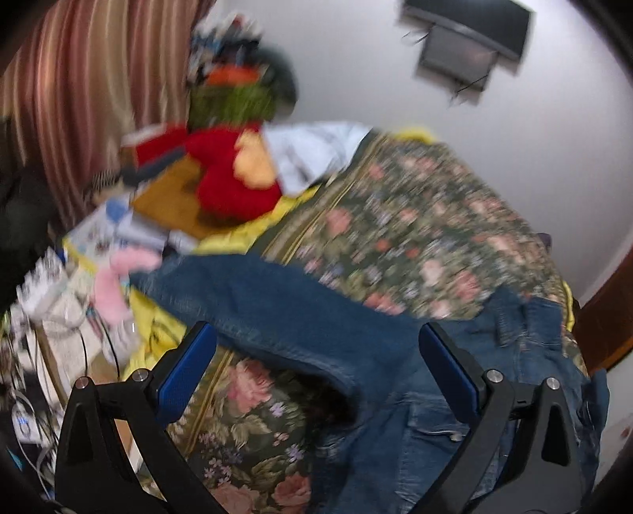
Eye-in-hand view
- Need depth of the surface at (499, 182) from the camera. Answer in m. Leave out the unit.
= 1.202
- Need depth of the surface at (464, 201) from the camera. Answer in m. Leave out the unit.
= 0.623
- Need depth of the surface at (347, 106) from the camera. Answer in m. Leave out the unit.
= 1.356
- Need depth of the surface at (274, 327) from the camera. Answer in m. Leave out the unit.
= 0.240
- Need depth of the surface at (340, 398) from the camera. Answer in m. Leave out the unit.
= 0.238
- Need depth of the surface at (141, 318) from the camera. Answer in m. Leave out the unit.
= 0.242
